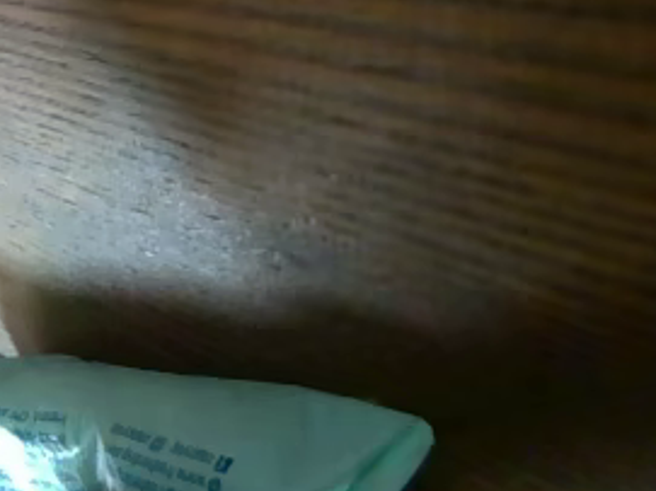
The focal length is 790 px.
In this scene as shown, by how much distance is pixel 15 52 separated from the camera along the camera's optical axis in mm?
94

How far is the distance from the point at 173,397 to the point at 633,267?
53mm

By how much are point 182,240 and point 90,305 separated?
3.2cm

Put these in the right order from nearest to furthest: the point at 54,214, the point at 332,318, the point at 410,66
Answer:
the point at 410,66, the point at 332,318, the point at 54,214

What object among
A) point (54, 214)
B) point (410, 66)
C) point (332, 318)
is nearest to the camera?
point (410, 66)

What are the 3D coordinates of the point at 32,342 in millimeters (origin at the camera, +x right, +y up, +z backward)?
(-55, -18, -140)

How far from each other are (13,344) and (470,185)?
0.114 meters

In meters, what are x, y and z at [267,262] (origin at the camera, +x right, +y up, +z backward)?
(-0.007, -0.002, -0.085)

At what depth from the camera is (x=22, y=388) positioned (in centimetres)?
10.4

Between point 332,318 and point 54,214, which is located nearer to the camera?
point 332,318

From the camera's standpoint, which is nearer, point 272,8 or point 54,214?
point 272,8

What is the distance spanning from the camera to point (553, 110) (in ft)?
0.187

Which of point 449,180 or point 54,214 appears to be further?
point 54,214

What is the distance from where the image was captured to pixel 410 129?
0.065 meters

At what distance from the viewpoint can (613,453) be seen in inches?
2.73

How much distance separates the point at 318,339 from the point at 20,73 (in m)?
0.051

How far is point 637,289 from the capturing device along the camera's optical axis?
0.060 m

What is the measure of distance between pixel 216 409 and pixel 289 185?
1.09 inches

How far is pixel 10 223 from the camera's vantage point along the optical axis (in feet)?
0.395

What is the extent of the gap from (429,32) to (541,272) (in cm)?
2.1

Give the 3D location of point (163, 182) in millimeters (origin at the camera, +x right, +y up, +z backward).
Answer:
(-19, 7, -89)

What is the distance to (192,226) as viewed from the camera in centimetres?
9.0

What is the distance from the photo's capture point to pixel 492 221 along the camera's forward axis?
0.213 feet
